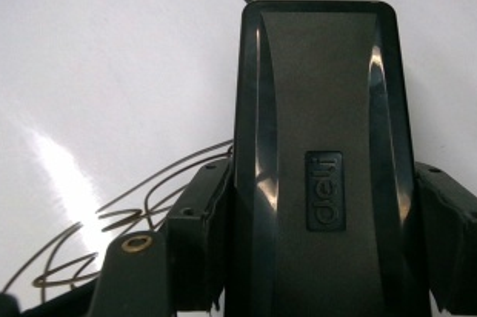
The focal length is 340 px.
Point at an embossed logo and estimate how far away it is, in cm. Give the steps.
Location: (323, 162)
Endpoints: (326, 151), (326, 230)
Size in the image = 230 − 151 = 79 px
True size ≈ 1.9 cm
Depth = focal length × true size ÷ size in the image = 340 × 1.9 ÷ 79 = 8.2 cm
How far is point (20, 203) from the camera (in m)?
0.118
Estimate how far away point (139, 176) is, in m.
0.121
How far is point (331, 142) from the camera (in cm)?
8.2
